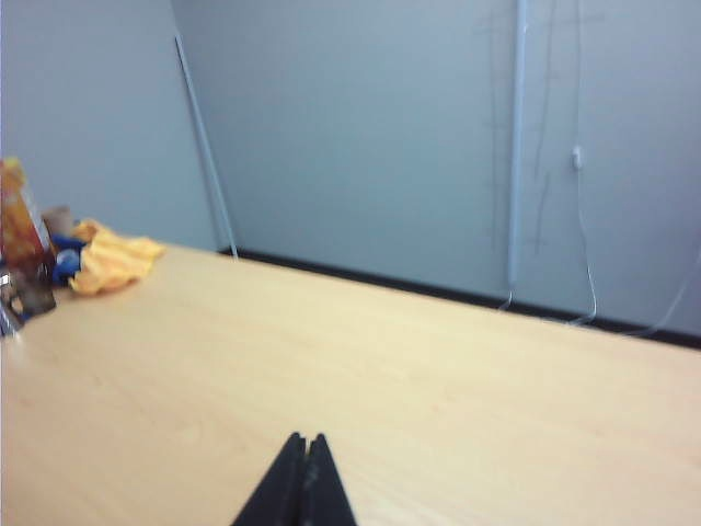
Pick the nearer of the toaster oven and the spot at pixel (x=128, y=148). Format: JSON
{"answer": null}
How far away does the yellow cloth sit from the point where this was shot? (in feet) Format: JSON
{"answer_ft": 3.1}
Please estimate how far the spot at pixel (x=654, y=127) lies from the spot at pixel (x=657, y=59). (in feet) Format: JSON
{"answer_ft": 0.7}
